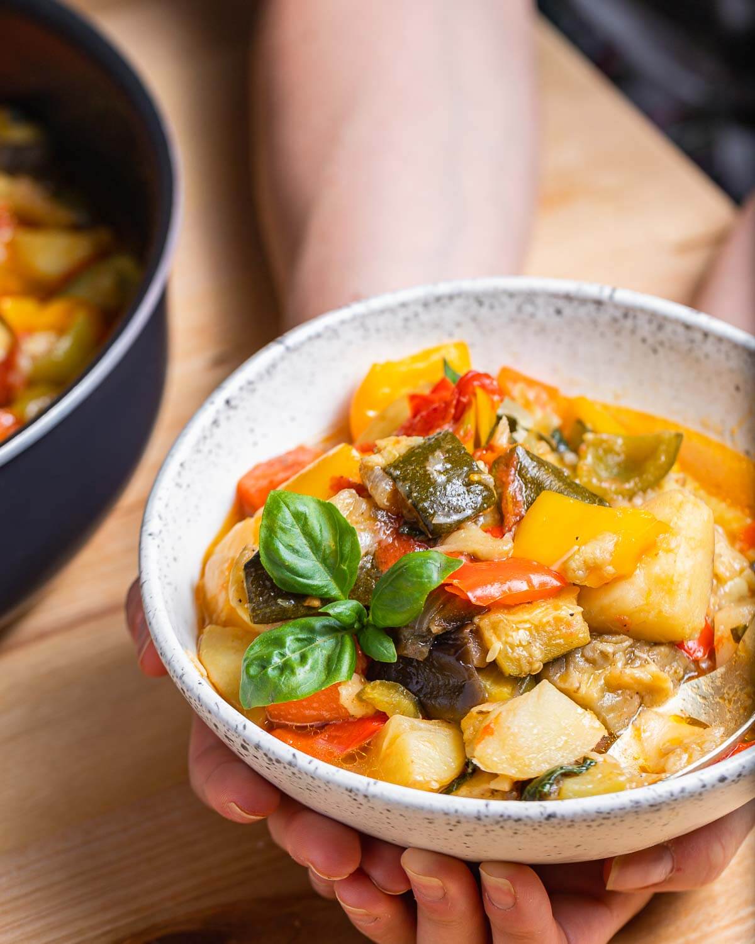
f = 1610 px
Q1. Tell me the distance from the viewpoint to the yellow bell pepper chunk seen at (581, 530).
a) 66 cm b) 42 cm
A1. b

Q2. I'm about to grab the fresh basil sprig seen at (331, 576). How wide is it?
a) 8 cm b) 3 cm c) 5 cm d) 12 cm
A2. c

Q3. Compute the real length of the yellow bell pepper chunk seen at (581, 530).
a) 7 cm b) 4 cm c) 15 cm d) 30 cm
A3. b

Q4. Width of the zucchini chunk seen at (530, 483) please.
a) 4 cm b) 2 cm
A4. b

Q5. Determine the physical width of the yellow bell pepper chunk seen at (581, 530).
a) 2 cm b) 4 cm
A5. a

